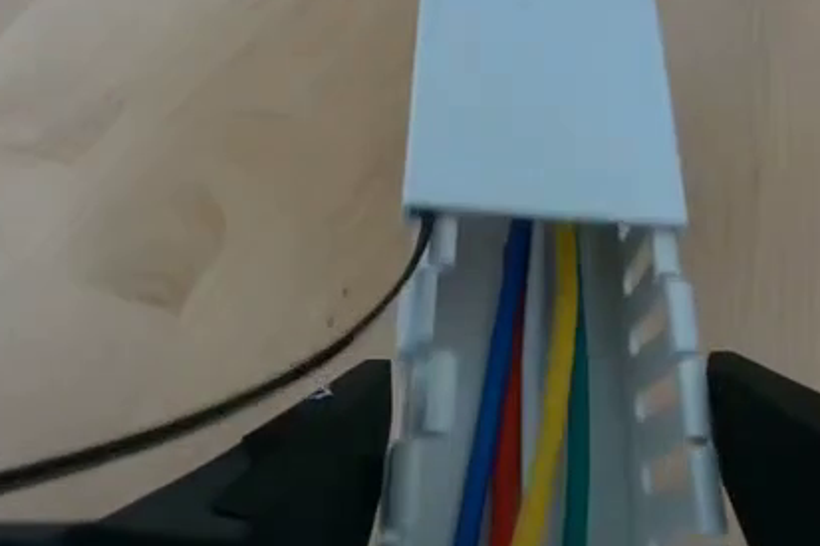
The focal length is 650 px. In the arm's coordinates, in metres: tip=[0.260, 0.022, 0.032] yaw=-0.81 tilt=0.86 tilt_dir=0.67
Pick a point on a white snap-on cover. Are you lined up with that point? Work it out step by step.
White snap-on cover: pixel (541, 74)
Where the gripper would land if lowered vertically: (544, 391)
Error right in the image ≈ -0.003 m
Error up in the image ≈ 0.050 m
Image right, in the arm's axes = (cos(yaw), sin(yaw)) = (cos(-0.81), sin(-0.81)) = (0.689, -0.724)
Image up, in the arm's axes = (-sin(yaw), cos(yaw)) = (0.724, 0.689)
Move = error right × image right + error up × image up = -0.003 × (0.689, -0.724) + 0.050 × (0.724, 0.689) = (0.034, 0.037) m
New position = tip + move = (0.260, 0.022) + (0.034, 0.037) = (0.294, 0.059) m
Length of the move = √(0.034² + 0.037²) = 0.050 m
Lined up (within 0.02 m)? 0.050 ≥ 0.02, so no
